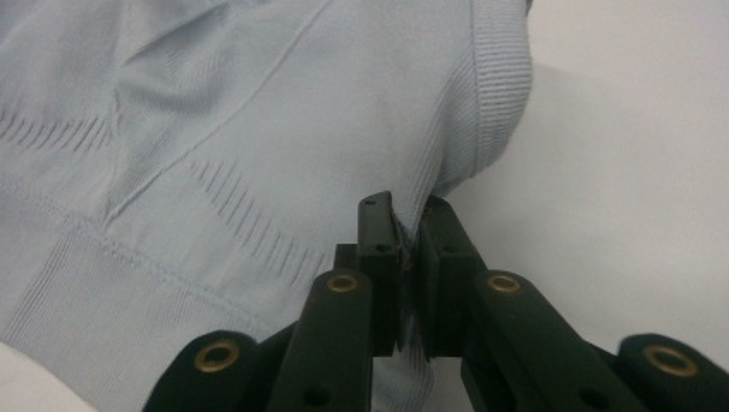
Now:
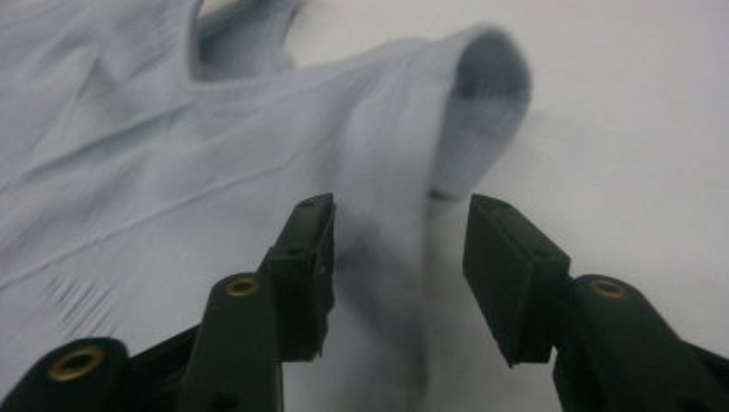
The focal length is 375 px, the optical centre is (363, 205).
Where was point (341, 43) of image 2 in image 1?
out of view
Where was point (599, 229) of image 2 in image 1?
[700, 138]
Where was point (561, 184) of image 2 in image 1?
[657, 98]
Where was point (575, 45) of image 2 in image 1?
out of view
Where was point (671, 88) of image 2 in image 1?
out of view
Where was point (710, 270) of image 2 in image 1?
out of view
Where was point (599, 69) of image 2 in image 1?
out of view
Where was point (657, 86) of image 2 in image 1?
out of view
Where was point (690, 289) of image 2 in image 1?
out of view
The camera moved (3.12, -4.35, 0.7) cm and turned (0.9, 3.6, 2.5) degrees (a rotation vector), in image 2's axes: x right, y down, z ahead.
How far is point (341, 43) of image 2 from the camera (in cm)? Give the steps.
In image 1: out of view, so can't triangulate
Depth by eye ≈ 23.7 cm
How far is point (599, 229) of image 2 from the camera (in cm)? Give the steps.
In image 1: (700, 138)
Lens distortion: small
Corrected for the turn = (700, 138) rotated by (-0.9, -3.6, -2.5) degrees = (656, 134)
Shift in y = 134 − 229 = -95 px
Pixels from centre = 134 − 205 = -71 px
Depth = (focal length × move down − pixels from centre × move ahead) ÷ shift = (375 × (-4.35) − (-71) × 0.7) ÷ (-95) = (-1631.25 − (-49.7)) ÷ (-95) = -1581.55 ÷ (-95) = 16.6 cm
